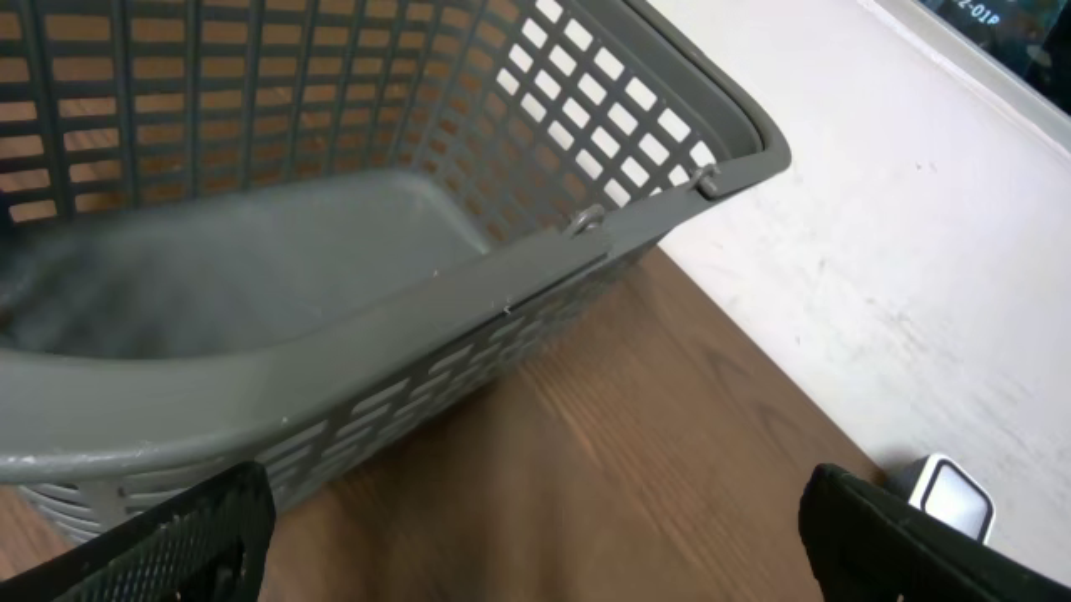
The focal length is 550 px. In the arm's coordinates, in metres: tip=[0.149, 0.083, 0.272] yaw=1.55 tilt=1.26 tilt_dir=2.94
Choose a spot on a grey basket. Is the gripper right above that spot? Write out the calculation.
Grey basket: at (553, 122)
Spot straight below the gripper: below the picture
Gap right in the picture ≈ 0.071 m
Gap up in the picture ≈ 0.367 m
Picture right, in the arm's axes = (cos(yaw), sin(yaw)) = (cos(1.55), sin(1.55)) = (0.021, 1.000)
Picture up, in the arm's axes = (-sin(yaw), cos(yaw)) = (-1.000, 0.021)
Move = gap right × picture right + gap up × picture up = 0.071 × (0.021, 1.000) + 0.367 × (-1.000, 0.021) = (-0.366, 0.079) m
Target = tip + move = (0.149, 0.083) + (-0.366, 0.079) = (-0.217, 0.162) m
Length of the move = √((-0.366)² + 0.079²) = 0.374 m
Lined up (within 0.02 m)? 0.374 ≥ 0.02, so no
